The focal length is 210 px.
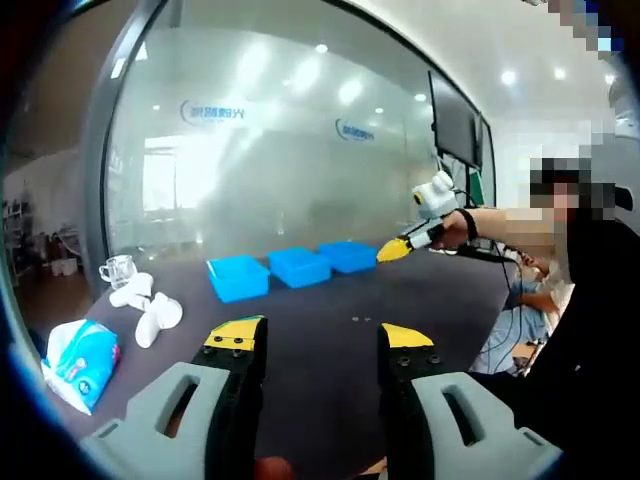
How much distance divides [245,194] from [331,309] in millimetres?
498

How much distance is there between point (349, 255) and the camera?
2.031ft

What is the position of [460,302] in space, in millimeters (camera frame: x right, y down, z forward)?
(291, 148, 376)

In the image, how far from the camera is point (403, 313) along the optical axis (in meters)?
0.369

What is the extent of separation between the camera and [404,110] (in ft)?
3.547

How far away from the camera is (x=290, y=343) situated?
29.2cm

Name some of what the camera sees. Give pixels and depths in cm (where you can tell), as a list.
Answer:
- dark worktop [320, 330]: 32.9 cm
- tissue pack [80, 360]
- glass cup [117, 269]

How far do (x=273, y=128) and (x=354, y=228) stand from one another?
0.559 m

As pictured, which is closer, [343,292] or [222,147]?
[343,292]

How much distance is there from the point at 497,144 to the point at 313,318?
361.5 centimetres

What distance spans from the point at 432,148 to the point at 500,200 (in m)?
2.289

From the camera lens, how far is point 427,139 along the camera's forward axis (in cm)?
123.6

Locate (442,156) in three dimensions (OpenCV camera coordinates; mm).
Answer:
(544, -362, 837)

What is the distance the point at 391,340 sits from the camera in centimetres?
8.8

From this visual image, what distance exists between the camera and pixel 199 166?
589 millimetres

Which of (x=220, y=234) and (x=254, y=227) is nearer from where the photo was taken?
(x=220, y=234)

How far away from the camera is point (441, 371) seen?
2.42 inches

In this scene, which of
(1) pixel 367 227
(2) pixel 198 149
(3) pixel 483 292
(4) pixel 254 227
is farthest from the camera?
(1) pixel 367 227
